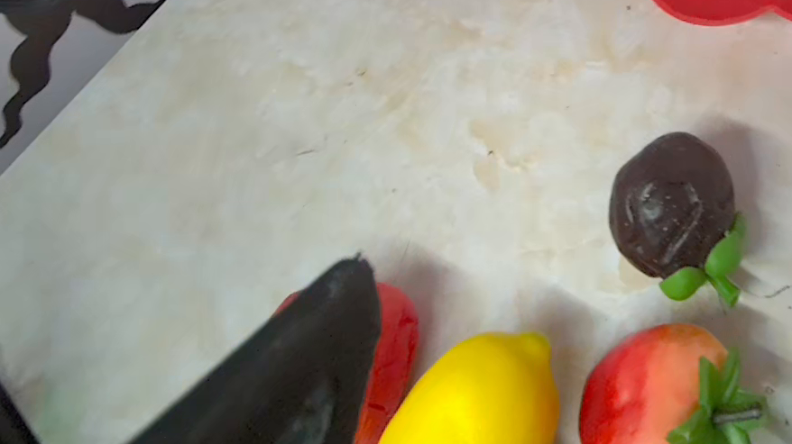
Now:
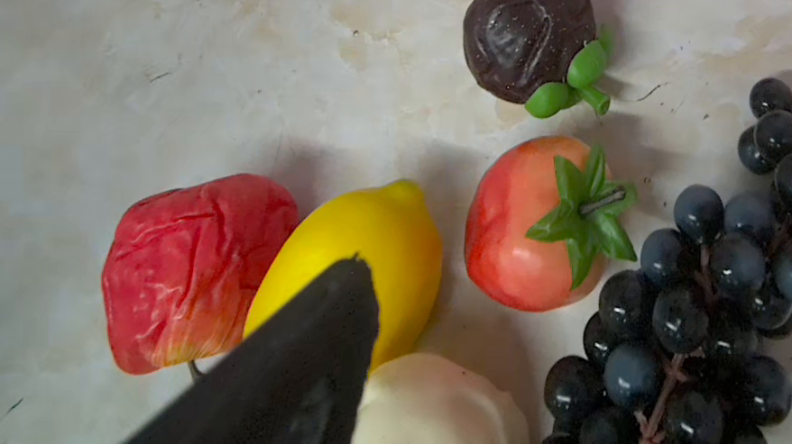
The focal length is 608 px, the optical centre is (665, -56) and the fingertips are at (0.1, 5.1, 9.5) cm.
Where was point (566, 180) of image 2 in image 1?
[708, 384]
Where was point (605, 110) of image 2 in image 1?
[734, 302]
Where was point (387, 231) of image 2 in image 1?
[520, 391]
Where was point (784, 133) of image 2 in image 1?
out of view
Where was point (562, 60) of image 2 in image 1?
[704, 247]
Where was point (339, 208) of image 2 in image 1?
[474, 351]
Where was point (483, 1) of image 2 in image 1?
[637, 169]
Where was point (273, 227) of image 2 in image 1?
[401, 344]
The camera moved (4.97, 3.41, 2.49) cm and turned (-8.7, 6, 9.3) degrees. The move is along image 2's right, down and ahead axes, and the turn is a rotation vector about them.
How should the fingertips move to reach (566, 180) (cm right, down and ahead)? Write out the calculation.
Same point in image 1: (708, 384)
Lens distortion: small
Without the rotation = (708, 384) rotated by (8.7, -6, -9.3) degrees = (700, 248)
Disparity in x = 700 - 566 = 134 px
Pixels from centre = 700 - 665 = 35 px
Depth = (focal length * move right - pixels from centre * move ahead) / disparity = (608 * 4.97 - 35 * 2.49) / 134 = (3021.76 - 87.15) / 134 = 2934.61 / 134 = 21.9 cm
Right of the camera: about -3.5 cm
Down from the camera: about 8.0 cm
From the fingertips = (right, down, depth) - fingertips = (-3.5, 8.0, 21.9) - (0.1, 5.1, 9.5) = (-3.6, 2.9, 12.4) cm
Between the fingers? no
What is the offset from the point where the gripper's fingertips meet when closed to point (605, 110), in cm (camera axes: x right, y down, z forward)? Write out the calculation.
Same point in image 1: (734, 302)
Lens distortion: small
Without the rotation = (734, 302) rotated by (8.7, -6, -9.3) degrees = (713, 175)
Disparity in x = 713 - 605 = 108 px
Pixels from centre = 713 - 665 = 48 px
Depth = (focal length * move right - pixels from centre * move ahead) / disparity = (608 * 4.97 - 48 * 2.49) / 108 = (3021.76 - 119.52) / 108 = 2902.24 / 108 = 26.9 cm
Right of the camera: about -2.6 cm
Down from the camera: about 6.9 cm
From the fingertips = (right, down, depth) - fingertips = (-2.6, 6.9, 26.9) - (0.1, 5.1, 9.5) = (-2.7, 1.8, 17.4) cm
Between the fingers? no
